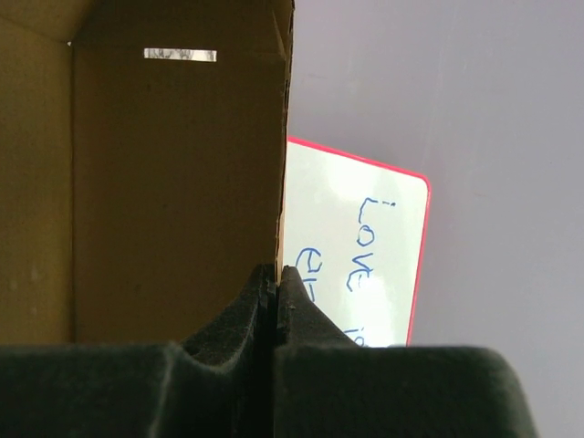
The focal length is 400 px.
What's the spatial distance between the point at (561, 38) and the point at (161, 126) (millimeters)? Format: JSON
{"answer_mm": 576}
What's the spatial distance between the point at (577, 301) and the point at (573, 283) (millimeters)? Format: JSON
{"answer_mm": 29}
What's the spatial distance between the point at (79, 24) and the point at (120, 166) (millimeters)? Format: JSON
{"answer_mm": 60}
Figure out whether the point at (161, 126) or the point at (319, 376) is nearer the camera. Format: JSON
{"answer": "point at (319, 376)"}
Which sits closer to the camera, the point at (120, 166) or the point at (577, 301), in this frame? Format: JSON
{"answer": "point at (120, 166)"}
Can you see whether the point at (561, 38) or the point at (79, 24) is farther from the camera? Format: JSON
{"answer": "point at (561, 38)"}
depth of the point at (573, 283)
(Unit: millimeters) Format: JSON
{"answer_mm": 575}
